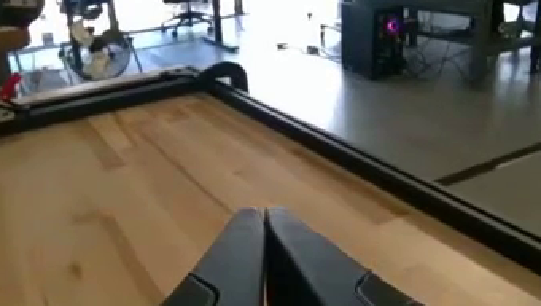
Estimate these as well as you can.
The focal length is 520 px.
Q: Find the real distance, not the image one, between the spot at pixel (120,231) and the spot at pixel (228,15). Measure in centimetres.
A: 496.9 cm
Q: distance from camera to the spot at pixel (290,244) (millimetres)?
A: 87 mm
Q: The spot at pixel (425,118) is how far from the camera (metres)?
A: 2.991 m
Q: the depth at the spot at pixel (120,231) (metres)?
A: 0.437 m
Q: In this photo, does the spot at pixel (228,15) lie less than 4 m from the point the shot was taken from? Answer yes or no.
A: no
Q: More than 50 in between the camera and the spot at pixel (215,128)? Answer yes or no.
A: no
